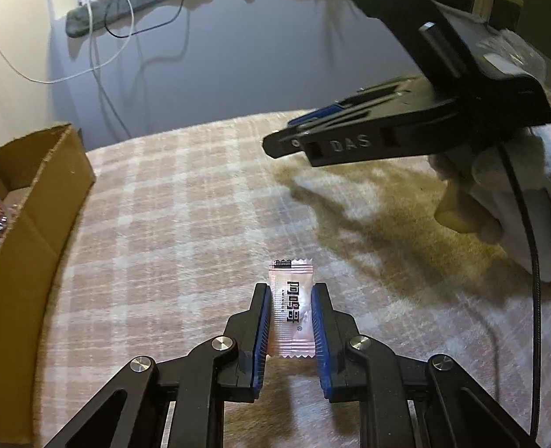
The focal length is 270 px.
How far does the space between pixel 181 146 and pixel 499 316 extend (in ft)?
1.051

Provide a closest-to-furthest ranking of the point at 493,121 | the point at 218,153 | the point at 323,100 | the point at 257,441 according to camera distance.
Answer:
the point at 493,121 < the point at 257,441 < the point at 218,153 < the point at 323,100

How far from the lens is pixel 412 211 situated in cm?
20.6

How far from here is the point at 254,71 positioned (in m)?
0.619

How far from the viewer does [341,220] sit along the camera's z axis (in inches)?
7.82

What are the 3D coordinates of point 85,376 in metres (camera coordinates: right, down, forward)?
(-0.119, 0.093, 0.116)

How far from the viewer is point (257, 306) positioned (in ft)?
0.326

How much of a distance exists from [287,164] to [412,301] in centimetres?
15.6

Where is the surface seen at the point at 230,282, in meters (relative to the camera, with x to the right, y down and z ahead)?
(-0.028, 0.036, 0.165)

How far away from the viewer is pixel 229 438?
10.4 centimetres

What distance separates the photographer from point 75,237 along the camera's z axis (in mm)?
183

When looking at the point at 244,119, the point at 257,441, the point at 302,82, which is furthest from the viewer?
the point at 302,82

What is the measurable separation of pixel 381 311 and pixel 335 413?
6.9 cm

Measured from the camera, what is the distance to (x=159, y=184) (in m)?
0.222

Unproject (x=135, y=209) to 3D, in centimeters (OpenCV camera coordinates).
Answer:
(-11.6, -1.2, 20.3)

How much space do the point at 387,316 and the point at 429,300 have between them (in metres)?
0.035

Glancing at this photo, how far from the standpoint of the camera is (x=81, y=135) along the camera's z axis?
59.1cm

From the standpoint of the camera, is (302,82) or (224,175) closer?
(224,175)

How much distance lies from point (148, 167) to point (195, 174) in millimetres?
54

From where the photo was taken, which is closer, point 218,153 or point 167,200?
point 167,200

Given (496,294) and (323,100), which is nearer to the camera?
(496,294)

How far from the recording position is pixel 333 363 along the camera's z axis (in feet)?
0.233
